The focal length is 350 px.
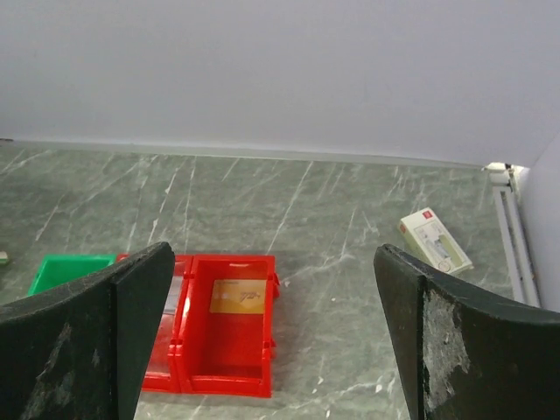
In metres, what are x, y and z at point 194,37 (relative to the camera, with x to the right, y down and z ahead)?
(-0.139, -0.258, 0.517)

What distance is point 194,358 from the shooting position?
1.532 ft

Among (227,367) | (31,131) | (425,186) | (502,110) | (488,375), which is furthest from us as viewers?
(31,131)

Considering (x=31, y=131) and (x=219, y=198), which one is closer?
(x=219, y=198)

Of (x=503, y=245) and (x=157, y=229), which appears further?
(x=157, y=229)

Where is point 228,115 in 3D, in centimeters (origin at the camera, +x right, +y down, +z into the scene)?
(-10.8, -17.1, 64.3)

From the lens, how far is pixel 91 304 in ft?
0.289

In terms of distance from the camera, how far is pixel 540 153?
59.8 cm

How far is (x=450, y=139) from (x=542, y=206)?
184 mm

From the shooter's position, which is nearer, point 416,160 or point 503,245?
point 503,245

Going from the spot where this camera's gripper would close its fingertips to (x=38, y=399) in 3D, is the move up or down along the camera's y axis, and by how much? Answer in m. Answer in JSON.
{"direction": "down", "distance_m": 0.023}

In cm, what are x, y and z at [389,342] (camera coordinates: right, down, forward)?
(14.7, 19.3, 48.9)

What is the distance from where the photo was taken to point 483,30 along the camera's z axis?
444 mm

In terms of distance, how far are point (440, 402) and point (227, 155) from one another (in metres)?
0.660

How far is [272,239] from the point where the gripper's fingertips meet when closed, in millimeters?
448

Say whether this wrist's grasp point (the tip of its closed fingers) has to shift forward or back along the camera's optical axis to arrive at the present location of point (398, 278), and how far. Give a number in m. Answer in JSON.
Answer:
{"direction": "back", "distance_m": 0.032}

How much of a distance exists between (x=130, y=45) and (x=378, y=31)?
38.3cm

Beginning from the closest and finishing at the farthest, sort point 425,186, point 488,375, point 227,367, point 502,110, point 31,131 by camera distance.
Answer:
point 488,375
point 227,367
point 502,110
point 425,186
point 31,131

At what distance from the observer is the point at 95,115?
69.3cm

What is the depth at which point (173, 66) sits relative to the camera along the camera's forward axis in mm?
568

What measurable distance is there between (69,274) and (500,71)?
0.705 m

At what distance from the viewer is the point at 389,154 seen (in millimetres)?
663

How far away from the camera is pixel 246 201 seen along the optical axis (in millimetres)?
642

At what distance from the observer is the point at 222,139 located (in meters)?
0.700

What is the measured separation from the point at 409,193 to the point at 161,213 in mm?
458

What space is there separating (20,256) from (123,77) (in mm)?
379

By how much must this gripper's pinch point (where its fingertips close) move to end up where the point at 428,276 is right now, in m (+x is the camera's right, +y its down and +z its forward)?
(0.044, 0.003, -0.050)
